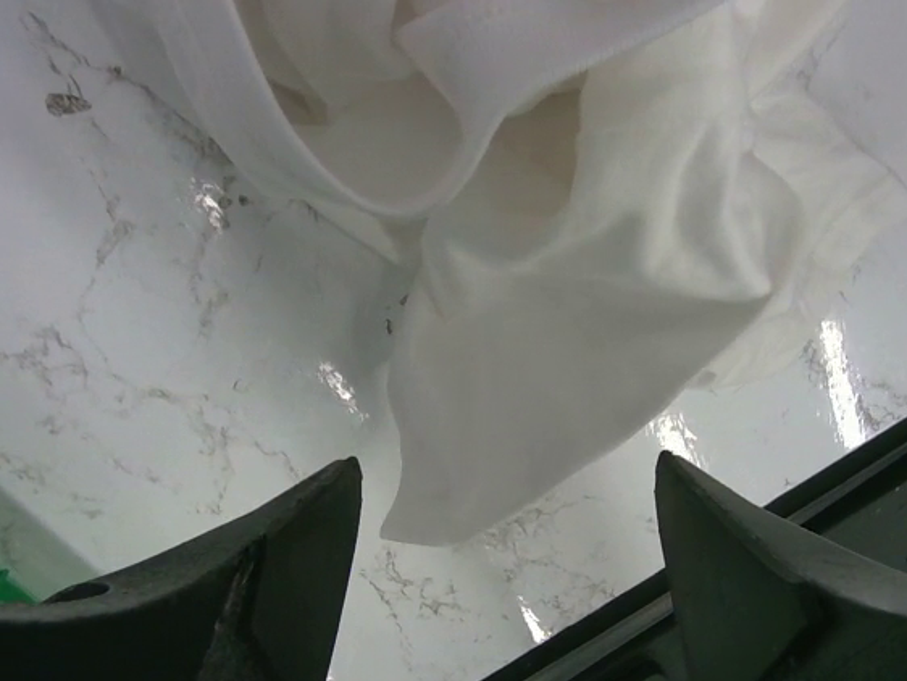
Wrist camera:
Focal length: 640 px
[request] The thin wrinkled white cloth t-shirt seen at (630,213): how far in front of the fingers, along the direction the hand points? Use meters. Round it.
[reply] Approximately 0.03 m.
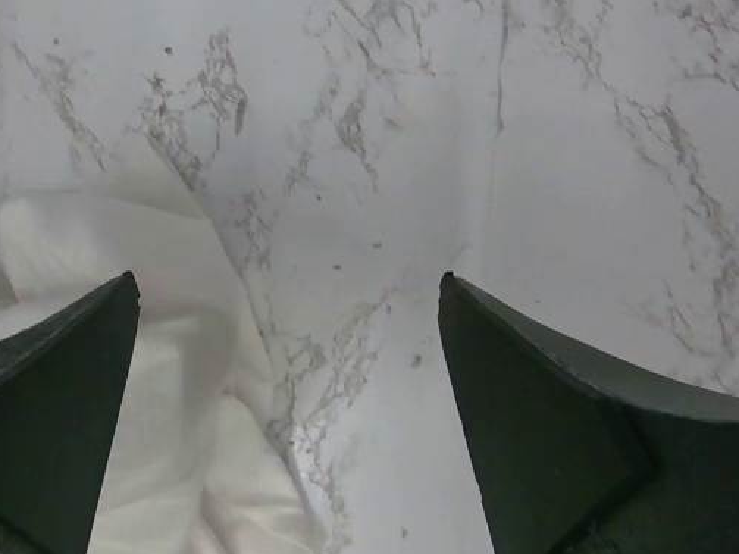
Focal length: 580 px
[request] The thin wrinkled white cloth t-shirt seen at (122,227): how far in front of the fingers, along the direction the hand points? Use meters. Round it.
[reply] Approximately 0.10 m.
